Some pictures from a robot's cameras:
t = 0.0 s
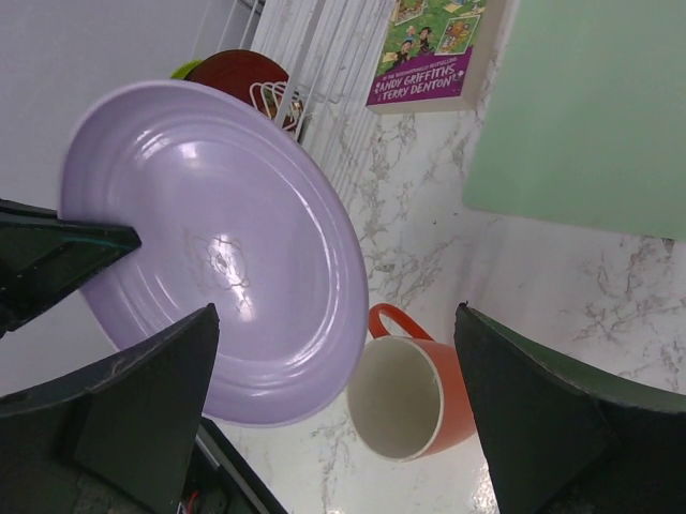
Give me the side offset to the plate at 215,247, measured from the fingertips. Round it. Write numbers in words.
Three inches left
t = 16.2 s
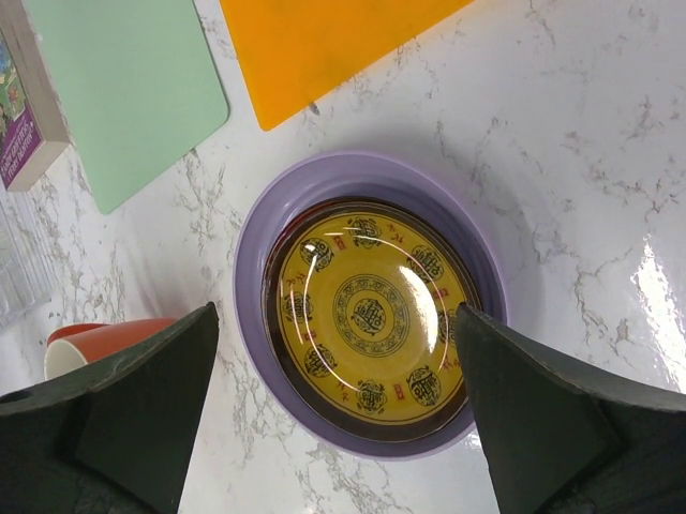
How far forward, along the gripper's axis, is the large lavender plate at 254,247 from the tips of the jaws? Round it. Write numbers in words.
Five inches
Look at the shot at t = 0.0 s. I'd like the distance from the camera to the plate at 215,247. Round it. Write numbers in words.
Nine inches
